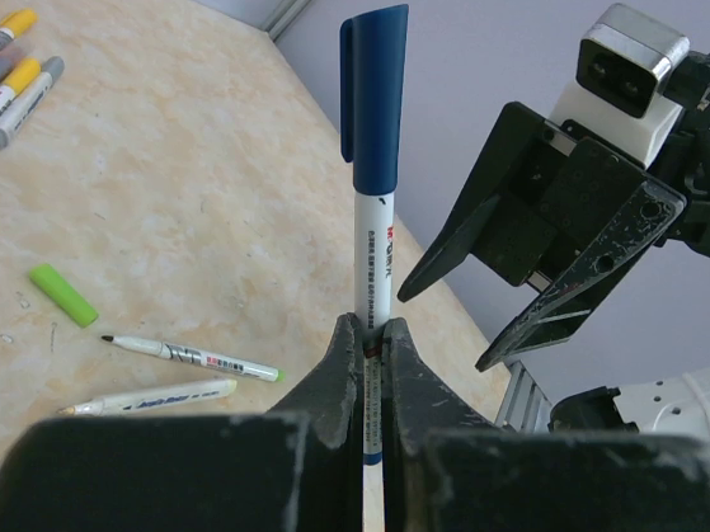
Tell which is farther away: the spot at 588,10 or the spot at 382,206. Tell me briefly.
The spot at 588,10.

Quick one: depth of the spot at 457,97? Answer in a sentence.
The camera is 789 mm from the spot at 457,97.

what depth is the spot at 182,164 at
Tell me briefly.
Roughly 456 mm.

How much distance lies between the spot at 353,88 and the spot at 126,391, point to point? Tell me briefly.
Approximately 249 mm.

How far away from the viewer does the spot at 126,391 sit? Tell me briefly.
288 mm, roughly.

What's the camera depth reading for the spot at 474,267? Answer in a sentence.
That's 816 mm.

How far is the spot at 474,267 located from the spot at 182,164? Tell me briefly.
About 515 mm apart.

depth of the spot at 353,88
Answer in a sentence.
The camera is 106 mm from the spot at 353,88.

